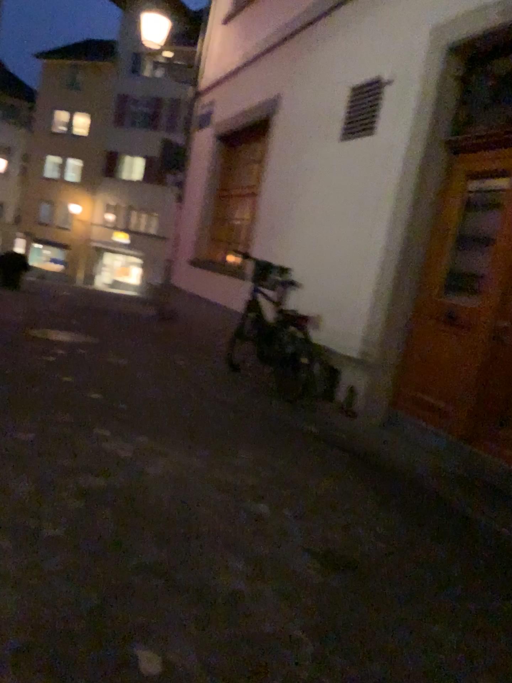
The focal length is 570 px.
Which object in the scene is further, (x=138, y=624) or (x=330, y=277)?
(x=330, y=277)

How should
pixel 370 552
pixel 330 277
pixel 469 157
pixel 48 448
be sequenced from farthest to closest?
pixel 330 277 > pixel 469 157 > pixel 48 448 > pixel 370 552

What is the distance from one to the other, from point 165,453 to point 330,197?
9.10 ft

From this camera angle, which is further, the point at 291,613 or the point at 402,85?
the point at 402,85

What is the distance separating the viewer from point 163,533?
2.37 m

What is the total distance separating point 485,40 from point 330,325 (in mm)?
2291

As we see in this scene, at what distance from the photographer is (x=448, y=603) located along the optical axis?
222cm

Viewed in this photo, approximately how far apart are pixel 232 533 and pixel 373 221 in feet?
9.00

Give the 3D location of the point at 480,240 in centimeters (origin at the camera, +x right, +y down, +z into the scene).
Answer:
(156, -65, 397)

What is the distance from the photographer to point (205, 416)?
4.08m

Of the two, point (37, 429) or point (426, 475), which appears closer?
point (37, 429)

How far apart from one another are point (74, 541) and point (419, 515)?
1762 mm

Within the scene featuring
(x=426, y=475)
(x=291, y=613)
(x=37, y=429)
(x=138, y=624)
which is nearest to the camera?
(x=138, y=624)

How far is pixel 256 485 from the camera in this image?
119 inches

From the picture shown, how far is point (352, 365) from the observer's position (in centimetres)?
447

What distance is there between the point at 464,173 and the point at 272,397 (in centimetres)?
230

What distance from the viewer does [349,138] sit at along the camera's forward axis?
15.6 feet

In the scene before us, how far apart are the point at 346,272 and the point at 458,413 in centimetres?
141

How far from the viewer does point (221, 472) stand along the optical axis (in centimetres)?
313

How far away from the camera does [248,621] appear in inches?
74.3

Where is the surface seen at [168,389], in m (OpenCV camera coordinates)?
(-0.70, 0.45, 4.58)

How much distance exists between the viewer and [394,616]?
2.07m

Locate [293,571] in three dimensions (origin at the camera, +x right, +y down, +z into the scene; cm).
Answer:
(15, 93, 225)
